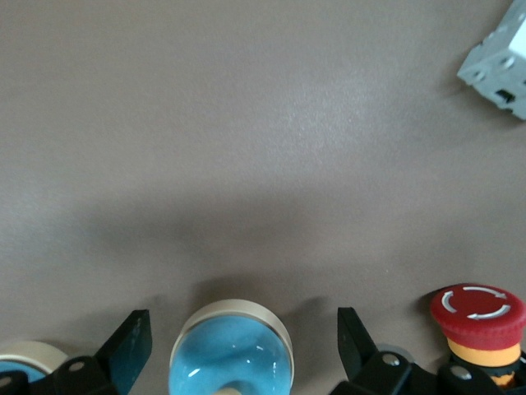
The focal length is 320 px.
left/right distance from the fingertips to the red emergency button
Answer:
right: 4.2 in
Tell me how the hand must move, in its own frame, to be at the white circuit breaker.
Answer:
right: 4.3 in / up: 4.7 in / back: 0.6 in
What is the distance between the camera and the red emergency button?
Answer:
5.4 in
